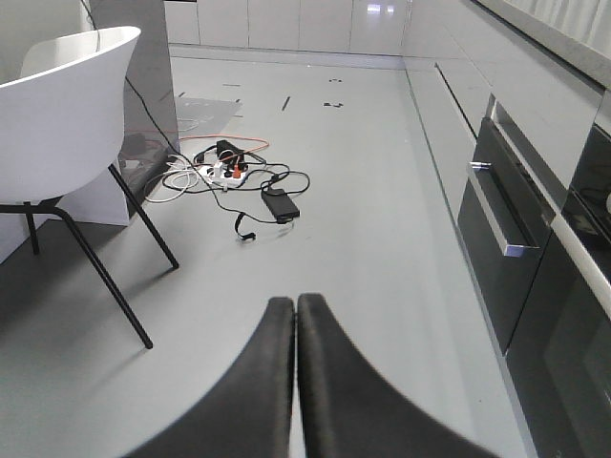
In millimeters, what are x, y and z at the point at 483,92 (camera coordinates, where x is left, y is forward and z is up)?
(-599, 1504, 367)

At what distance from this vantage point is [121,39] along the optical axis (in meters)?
1.18

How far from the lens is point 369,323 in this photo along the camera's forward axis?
139.8 cm

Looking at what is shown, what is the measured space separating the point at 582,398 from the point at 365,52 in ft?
11.21

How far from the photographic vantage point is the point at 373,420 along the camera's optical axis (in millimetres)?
66

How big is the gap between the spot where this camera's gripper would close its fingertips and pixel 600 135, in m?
0.84

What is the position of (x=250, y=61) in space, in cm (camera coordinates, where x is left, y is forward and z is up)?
(36.6, 397.9, 123.1)

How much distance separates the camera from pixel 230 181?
6.899 feet

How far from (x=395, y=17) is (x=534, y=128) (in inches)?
115.17

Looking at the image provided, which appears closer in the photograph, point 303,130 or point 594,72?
point 594,72

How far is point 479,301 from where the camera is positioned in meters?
1.47

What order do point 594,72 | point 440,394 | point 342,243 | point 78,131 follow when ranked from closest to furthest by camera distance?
point 594,72, point 78,131, point 440,394, point 342,243

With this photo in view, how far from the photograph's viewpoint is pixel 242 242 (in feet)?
5.68

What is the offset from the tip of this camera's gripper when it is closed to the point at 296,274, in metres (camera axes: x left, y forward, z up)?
(-0.007, 1.465, -0.194)

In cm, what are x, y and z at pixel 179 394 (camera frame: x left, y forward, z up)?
(28.5, 117.6, -46.2)

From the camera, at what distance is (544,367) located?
3.212 feet

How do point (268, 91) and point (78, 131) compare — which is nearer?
point (78, 131)

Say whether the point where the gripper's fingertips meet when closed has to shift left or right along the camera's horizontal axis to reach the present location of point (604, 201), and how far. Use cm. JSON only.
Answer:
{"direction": "right", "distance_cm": 50.4}

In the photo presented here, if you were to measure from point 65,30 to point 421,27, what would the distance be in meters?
2.21

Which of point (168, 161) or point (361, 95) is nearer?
point (168, 161)

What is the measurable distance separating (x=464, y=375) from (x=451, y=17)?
5.017 feet

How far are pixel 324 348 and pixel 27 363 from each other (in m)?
1.41

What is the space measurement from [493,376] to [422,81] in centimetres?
198.1

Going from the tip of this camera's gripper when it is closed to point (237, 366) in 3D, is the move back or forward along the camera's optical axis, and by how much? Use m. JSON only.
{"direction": "back", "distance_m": 0.035}

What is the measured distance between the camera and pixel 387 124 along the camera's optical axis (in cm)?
280.7

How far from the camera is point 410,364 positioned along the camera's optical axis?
4.181 feet

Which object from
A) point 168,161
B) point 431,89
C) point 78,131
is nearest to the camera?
point 78,131
